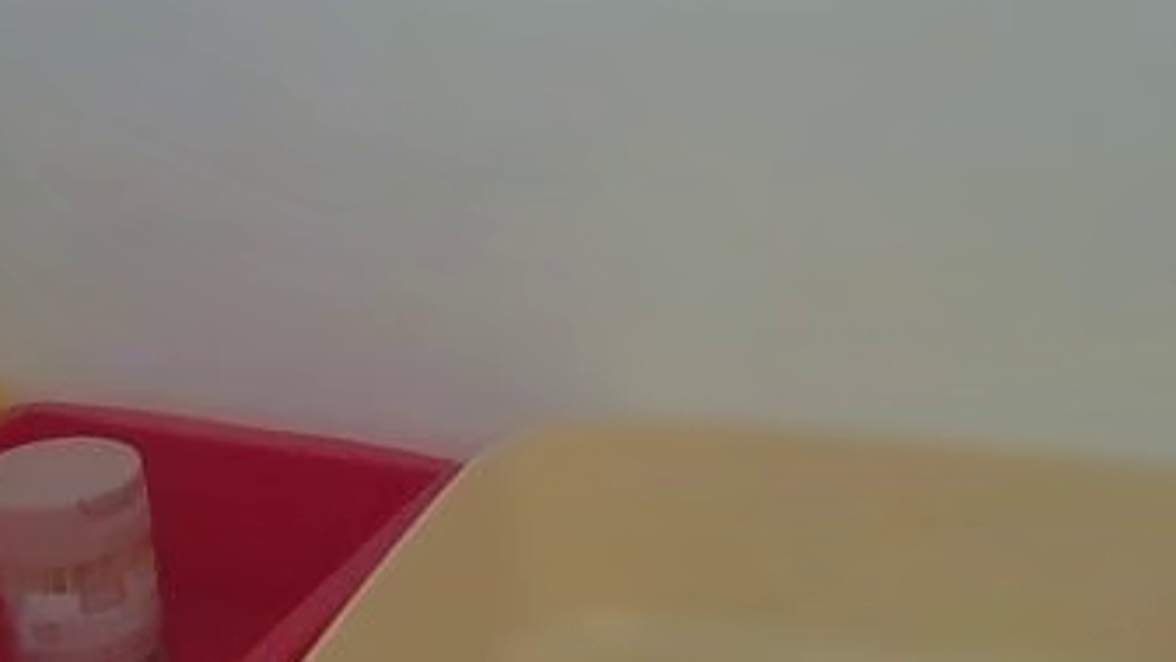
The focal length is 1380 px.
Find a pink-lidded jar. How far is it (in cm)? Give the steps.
Pixel: (64, 516)
Endpoints: (1, 596), (156, 571)
Size in pixels = sqrt((156 - 1)^2 + (596 - 571)^2) = 157 px
Physical size ≈ 4.5 cm
Distance from the camera = focal length * physical size / size in pixels = 1380 * 4.5 / 157 = 39.6 cm
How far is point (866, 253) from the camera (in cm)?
42.1
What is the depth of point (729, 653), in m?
0.472
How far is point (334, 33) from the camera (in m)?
0.440
